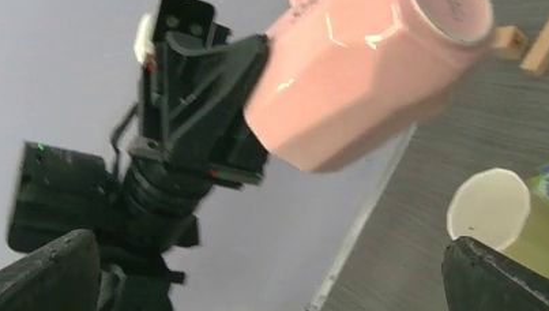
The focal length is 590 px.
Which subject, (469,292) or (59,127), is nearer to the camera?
(469,292)

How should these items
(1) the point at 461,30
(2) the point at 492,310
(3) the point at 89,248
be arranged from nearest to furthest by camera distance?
1. (2) the point at 492,310
2. (3) the point at 89,248
3. (1) the point at 461,30

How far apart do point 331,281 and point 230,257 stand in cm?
15.0

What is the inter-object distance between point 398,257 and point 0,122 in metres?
0.503

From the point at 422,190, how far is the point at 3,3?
0.544m

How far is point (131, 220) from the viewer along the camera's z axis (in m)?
0.391

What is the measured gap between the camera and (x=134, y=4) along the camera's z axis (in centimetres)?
71.6

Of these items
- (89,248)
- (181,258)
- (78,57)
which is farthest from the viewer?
(181,258)

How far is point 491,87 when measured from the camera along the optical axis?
0.740 meters

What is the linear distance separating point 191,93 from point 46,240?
0.445ft

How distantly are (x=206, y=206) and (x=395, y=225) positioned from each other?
257 millimetres

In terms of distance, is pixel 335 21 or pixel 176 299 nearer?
pixel 335 21

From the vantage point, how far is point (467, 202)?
54.9cm

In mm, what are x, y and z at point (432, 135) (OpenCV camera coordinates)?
(212, -26, 790)

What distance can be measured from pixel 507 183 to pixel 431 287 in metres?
0.206

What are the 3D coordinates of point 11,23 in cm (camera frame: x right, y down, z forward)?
(-29.4, -14.7, 66.5)

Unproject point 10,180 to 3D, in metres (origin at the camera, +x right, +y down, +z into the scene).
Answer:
(-0.312, 0.030, 0.698)

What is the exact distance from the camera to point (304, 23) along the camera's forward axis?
10.13 inches

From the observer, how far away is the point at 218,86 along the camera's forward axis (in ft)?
1.004

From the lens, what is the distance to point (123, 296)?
38.8 centimetres

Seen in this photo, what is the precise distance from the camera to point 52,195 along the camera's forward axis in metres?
0.362

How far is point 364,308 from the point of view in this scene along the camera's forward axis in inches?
29.35
